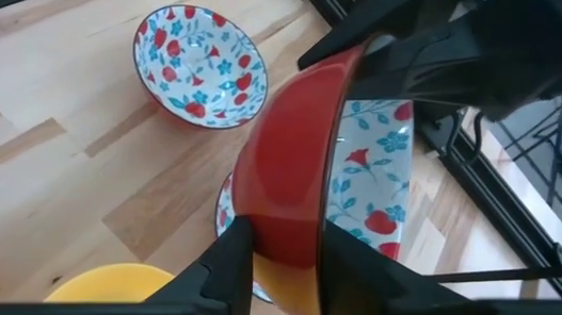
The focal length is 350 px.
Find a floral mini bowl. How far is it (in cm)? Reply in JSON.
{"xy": [201, 69], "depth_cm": 34.0}
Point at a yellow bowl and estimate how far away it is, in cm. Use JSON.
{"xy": [115, 283], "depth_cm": 22.9}
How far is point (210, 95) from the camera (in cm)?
33.8
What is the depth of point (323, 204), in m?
0.083
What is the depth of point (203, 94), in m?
0.337
